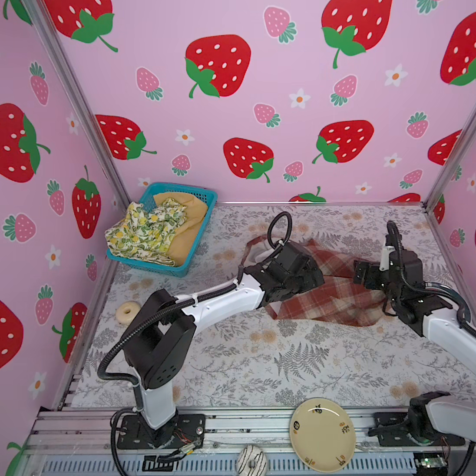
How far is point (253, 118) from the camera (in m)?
1.009
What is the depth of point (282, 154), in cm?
111.6
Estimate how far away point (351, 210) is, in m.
1.228
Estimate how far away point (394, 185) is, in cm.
122.1
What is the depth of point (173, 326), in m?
0.468
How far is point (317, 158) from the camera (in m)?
1.123
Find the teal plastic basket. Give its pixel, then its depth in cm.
(181, 269), 94.1 cm
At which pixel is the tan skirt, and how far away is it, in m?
(183, 246), 1.095 m
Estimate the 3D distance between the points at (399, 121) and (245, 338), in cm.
83.6
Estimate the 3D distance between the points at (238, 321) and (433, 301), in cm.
52.8
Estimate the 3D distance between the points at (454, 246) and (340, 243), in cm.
41.5
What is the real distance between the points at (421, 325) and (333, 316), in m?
0.343
